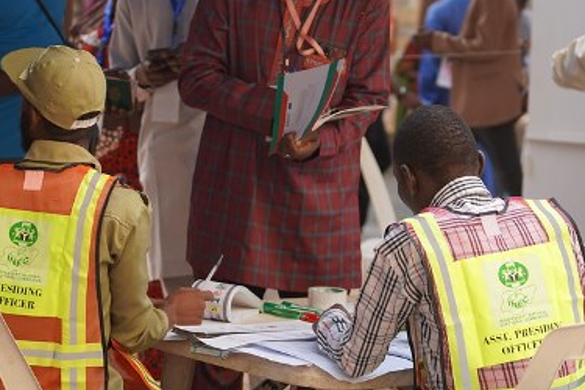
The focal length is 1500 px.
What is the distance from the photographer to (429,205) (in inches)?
141

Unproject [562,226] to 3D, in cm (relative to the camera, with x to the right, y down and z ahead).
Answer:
(63, 7, 349)

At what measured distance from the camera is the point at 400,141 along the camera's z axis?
3.69 metres

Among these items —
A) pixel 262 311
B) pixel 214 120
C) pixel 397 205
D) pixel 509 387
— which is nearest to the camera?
pixel 509 387

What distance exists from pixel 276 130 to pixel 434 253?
1.39 m

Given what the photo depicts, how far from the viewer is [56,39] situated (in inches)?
209

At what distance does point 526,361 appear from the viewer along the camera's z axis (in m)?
3.39

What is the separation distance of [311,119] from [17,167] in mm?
1192

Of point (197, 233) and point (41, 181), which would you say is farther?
point (197, 233)

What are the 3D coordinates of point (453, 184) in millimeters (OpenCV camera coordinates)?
(379, -24, 3527)

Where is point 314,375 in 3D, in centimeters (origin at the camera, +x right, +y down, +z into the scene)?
(5, 44, 367)

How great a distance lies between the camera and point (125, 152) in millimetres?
6439

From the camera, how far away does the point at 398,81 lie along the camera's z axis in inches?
493

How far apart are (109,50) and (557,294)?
3277 mm

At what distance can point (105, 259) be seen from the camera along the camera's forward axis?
11.8 feet

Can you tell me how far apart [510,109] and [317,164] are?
5446 millimetres

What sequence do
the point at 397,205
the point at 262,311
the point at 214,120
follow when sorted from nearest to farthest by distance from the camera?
the point at 262,311, the point at 214,120, the point at 397,205

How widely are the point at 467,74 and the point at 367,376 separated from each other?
668 centimetres

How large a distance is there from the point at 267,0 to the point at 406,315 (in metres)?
1.78

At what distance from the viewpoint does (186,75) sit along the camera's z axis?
197 inches

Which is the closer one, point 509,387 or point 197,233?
point 509,387

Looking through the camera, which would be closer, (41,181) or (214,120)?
(41,181)

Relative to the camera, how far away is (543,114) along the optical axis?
7572 mm
